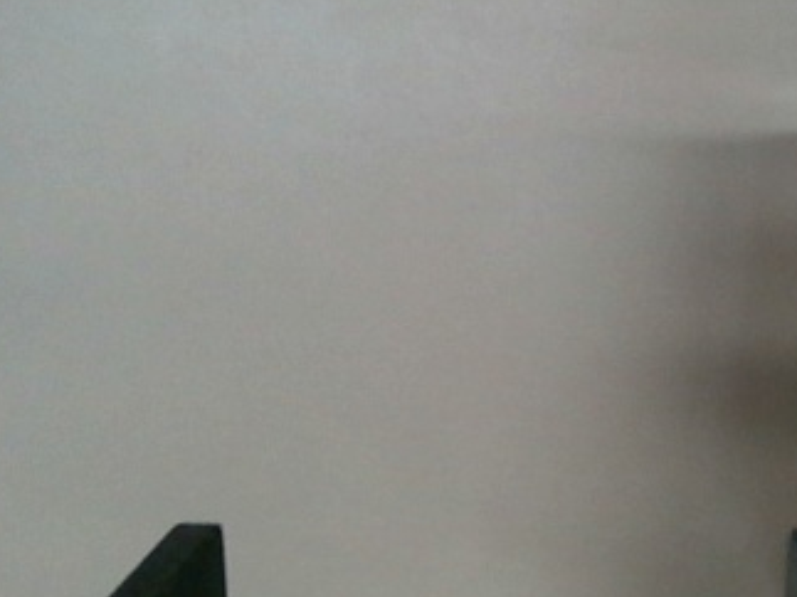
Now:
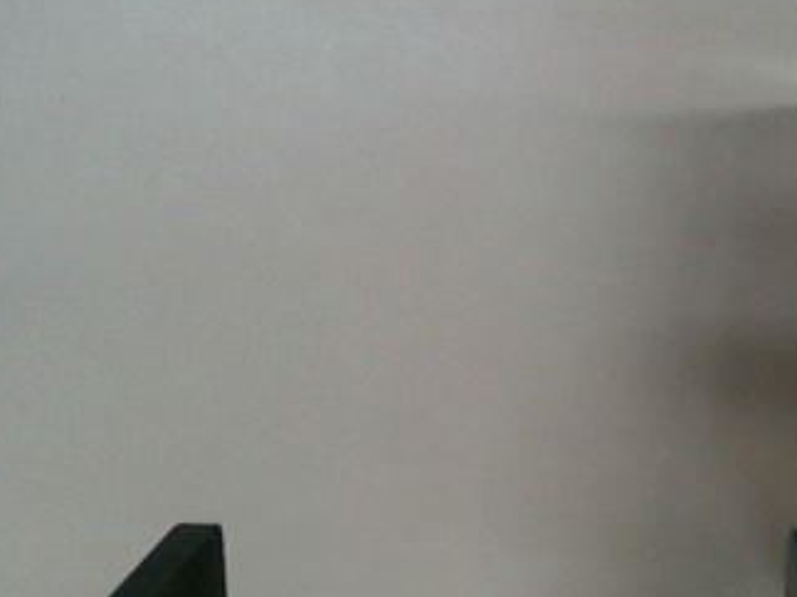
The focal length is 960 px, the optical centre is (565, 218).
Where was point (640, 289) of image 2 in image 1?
[654, 308]
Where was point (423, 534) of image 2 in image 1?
[433, 546]
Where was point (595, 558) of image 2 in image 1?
[603, 574]
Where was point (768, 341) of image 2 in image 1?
[779, 362]
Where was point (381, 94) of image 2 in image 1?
[403, 110]
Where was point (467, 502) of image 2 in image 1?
[478, 515]
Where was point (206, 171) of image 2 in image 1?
[228, 181]
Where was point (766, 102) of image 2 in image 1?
[782, 126]
